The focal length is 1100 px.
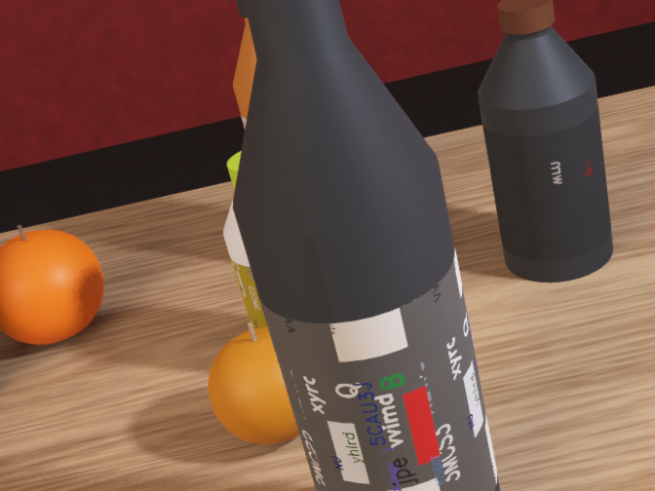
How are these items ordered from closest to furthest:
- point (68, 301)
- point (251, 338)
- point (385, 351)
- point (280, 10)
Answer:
point (280, 10)
point (385, 351)
point (251, 338)
point (68, 301)

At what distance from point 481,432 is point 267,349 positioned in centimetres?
15.0

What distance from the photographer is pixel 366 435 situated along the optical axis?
0.406 m

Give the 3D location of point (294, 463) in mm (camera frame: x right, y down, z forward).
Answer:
(-17, 110, 557)

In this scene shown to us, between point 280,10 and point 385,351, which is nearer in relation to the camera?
point 280,10

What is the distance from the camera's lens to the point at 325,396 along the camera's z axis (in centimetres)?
40.3

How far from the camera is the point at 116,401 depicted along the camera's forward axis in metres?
0.641

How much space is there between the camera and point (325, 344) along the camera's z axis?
0.389m

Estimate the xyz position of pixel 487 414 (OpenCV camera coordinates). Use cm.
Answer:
(8.1, 8.6, 55.7)

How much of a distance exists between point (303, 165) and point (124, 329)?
0.377m

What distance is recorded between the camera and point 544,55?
59.4 cm

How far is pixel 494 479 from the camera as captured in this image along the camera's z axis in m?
0.451

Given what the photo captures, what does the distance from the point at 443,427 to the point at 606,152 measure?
419 mm

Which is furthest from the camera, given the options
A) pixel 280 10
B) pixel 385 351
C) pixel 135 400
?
pixel 135 400

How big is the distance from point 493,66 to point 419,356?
0.266m

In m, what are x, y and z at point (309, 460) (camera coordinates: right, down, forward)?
(-0.007, 0.086, 0.441)

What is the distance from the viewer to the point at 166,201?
2.847ft

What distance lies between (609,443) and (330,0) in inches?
10.70

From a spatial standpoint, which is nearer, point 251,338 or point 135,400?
point 251,338

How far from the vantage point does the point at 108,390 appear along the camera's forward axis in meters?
0.653

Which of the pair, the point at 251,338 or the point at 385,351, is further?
the point at 251,338

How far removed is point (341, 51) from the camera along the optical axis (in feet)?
1.193

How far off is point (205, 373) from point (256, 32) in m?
0.323
